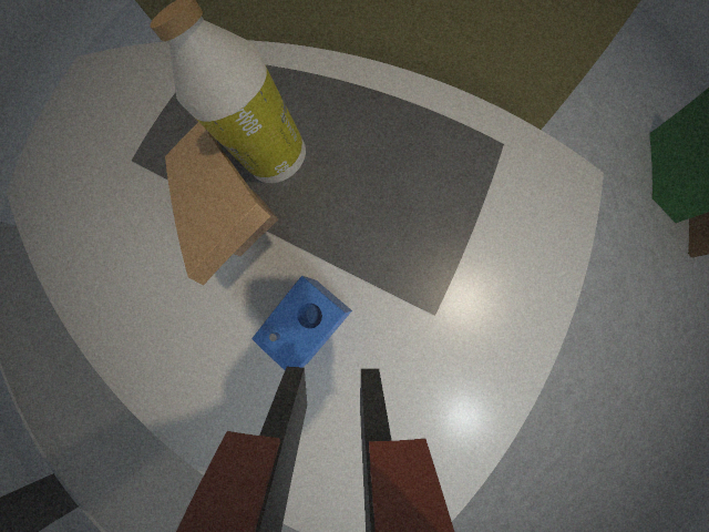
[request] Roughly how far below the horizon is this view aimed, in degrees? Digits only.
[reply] 81
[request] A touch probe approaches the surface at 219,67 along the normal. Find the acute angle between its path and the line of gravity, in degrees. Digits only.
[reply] 63
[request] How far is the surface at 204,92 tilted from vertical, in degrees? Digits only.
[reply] 27
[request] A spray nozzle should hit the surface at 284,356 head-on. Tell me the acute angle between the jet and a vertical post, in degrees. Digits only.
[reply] 0
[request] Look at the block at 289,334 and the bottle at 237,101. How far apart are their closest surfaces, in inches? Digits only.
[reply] 4.3
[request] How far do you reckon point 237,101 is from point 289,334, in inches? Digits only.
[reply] 6.8
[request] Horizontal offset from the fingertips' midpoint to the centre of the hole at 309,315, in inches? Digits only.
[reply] 1.8
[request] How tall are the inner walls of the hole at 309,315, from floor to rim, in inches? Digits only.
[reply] 1.0
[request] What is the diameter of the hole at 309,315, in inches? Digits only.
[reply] 0.8
